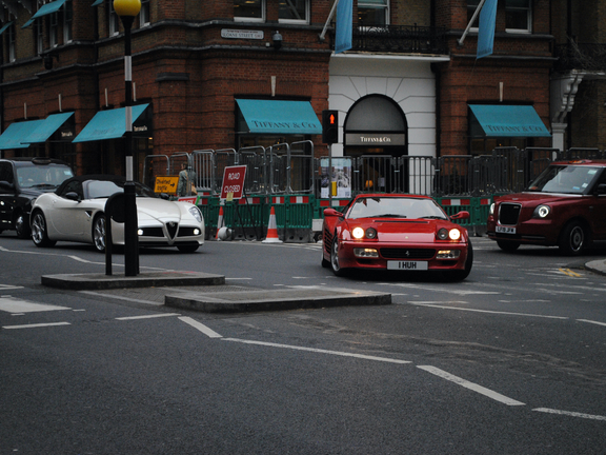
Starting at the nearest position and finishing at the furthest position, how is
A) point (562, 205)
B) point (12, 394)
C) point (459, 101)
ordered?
point (12, 394), point (562, 205), point (459, 101)

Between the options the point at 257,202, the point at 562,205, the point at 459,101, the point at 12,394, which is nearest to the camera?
the point at 12,394

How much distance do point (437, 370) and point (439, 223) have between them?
7.19 metres

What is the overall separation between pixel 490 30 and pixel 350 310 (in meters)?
21.1

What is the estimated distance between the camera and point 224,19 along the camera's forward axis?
2868 centimetres

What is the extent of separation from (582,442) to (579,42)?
30.4 m

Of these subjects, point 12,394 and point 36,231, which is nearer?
point 12,394

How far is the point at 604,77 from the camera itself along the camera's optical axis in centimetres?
3263

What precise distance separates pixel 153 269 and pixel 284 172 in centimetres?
924

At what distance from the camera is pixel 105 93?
32967mm

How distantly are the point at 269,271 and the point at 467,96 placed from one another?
18415 millimetres

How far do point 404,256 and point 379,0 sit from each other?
64.2ft

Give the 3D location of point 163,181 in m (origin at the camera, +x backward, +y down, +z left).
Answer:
(-26.23, -1.24, 3.79)

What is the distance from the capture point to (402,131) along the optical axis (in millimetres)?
31909

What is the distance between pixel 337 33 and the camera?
1129 inches

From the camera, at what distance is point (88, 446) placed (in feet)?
16.3

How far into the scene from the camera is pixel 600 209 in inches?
744

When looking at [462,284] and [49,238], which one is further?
[49,238]

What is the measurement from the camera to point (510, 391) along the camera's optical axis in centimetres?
626

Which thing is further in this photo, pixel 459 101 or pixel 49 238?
pixel 459 101

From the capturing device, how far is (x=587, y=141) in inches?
1322

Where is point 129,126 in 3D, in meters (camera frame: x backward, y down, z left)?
(-12.28, -1.28, 2.20)

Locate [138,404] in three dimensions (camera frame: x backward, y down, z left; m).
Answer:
(-5.79, 1.06, 0.99)
